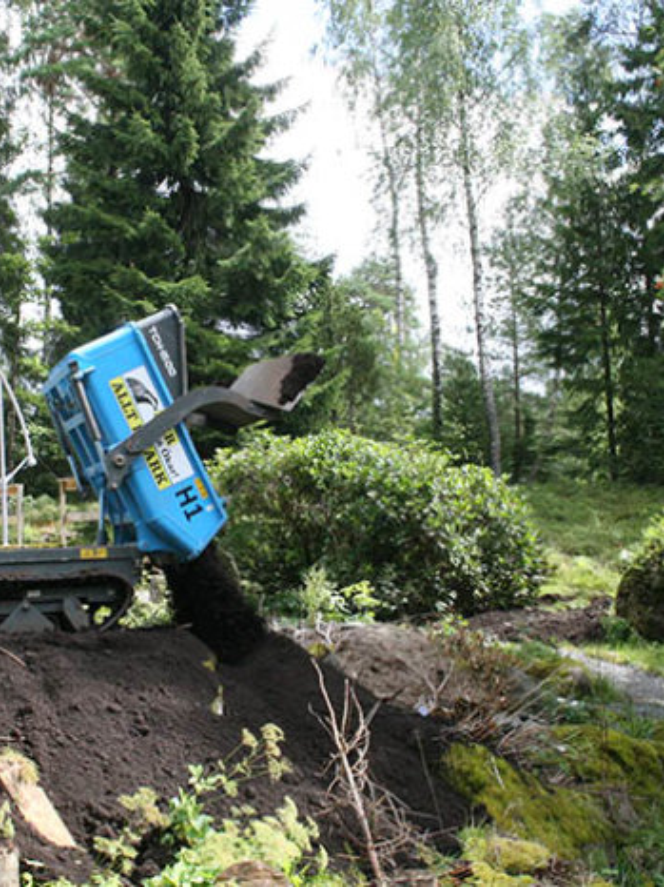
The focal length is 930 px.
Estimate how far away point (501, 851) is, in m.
3.373
